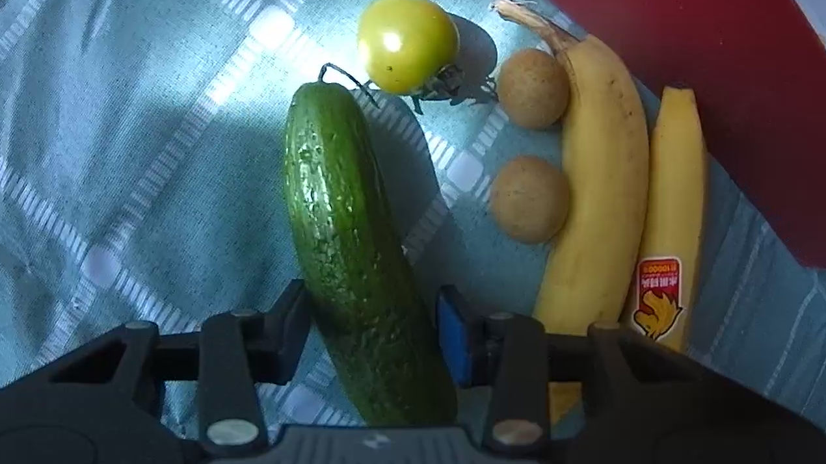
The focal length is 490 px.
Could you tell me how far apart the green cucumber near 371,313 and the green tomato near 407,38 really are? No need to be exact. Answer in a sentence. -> Measured in 3D, the distance from the green cucumber near 371,313 to the green tomato near 407,38 is 84 millimetres.
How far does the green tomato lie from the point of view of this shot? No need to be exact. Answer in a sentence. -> The camera is separated from the green tomato by 149 millimetres.
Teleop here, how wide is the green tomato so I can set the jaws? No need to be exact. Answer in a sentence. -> The green tomato is approximately 32 millimetres in width.
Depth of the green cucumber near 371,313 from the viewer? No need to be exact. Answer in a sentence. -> From where the picture was taken, the green cucumber near 371,313 is about 131 millimetres away.
